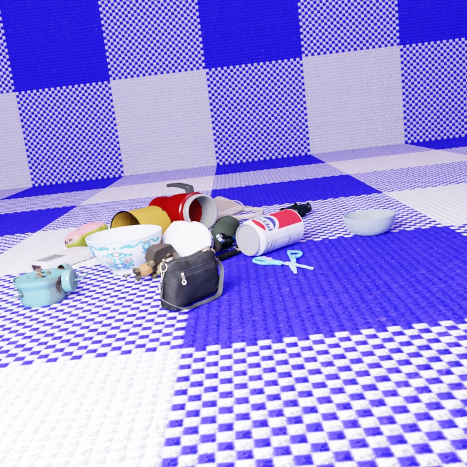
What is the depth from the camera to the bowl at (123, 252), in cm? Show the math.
Edges: (86, 243), (162, 233)
True size across the view ≈ 14.6 cm
Size in the image = √((162 - 86)² + (243 - 233)²) = 77 px
Focal length ≈ 600 px
Depth = focal length · true size / size in the image = 600 · 14.6 / 77 = 113.8 cm
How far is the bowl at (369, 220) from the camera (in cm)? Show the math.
Edges: (343, 220), (395, 218)
True size across the view ≈ 10.7 cm
Size in the image = √((395 - 343)² + (220 - 218)²) = 52 px
Depth = focal length · true size / size in the image = 600 · 10.7 / 52 = 123.5 cm
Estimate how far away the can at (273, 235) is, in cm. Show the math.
Edges: (235, 242), (303, 222)
True size across the view ≈ 13.9 cm
Size in the image = √((303 - 235)² + (242 - 222)²) = 71 px
Depth = focal length · true size / size in the image = 600 · 13.9 / 71 = 117.5 cm
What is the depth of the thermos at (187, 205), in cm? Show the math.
Edges: (157, 197), (211, 227)
True size across the view ≈ 13.6 cm
Size in the image = √((211 - 157)² + (227 - 197)²) = 62 px
Depth = focal length · true size / size in the image = 600 · 13.6 / 62 = 131.6 cm
